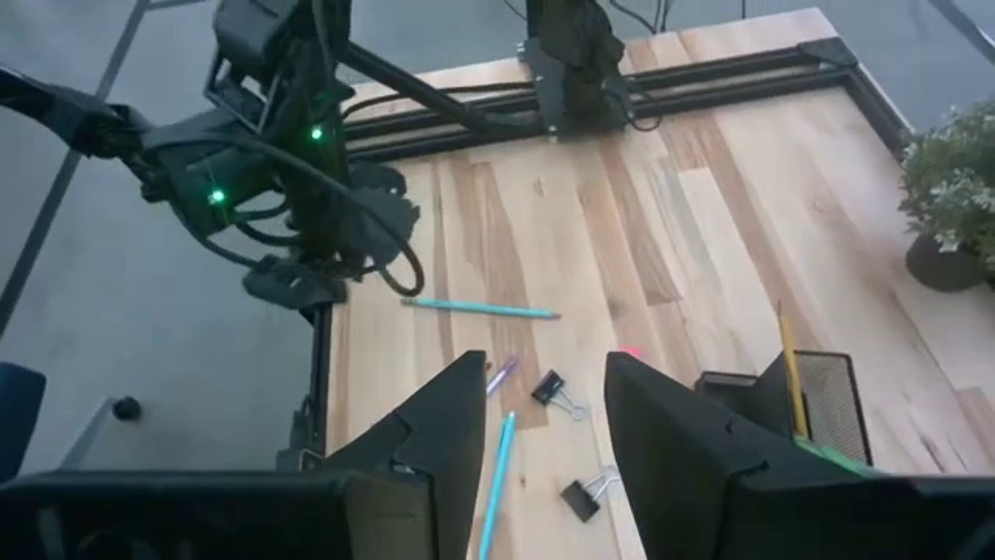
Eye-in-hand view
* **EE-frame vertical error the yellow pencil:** down by 18.7 cm
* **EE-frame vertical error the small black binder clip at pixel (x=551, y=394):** down by 23.5 cm
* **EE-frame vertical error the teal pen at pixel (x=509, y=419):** down by 25.5 cm
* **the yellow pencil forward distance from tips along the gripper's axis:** 26.5 cm
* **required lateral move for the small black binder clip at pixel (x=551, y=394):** right
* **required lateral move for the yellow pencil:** right
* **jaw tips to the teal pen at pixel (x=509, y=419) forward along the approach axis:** 33.7 cm
